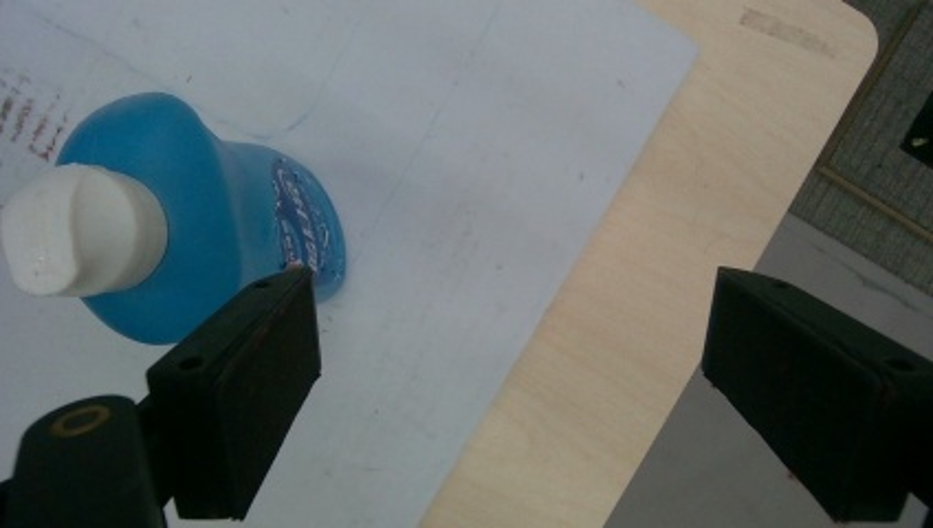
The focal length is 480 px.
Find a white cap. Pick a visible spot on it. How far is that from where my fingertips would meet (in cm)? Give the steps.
Where the fingertips would meet: at (503, 300), depth ≈ 11.2 cm
White cap: at (82, 221), depth ≈ 10.9 cm
Forward = object depth - fingertip depth = 10.9 - 11.2 = -0.3 cm
Right of the fingertips ≈ -9.7 cm
Down from the fingertips ≈ -1.8 cm
Total distance = √(forward² + right² + down²) = √((-0.3)² + (-9.7)² + (-1.8)²) = 9.9 cm
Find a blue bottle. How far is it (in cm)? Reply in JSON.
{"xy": [199, 212], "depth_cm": 14.0}
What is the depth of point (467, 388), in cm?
30.9
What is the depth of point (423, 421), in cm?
30.9
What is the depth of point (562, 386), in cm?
32.0
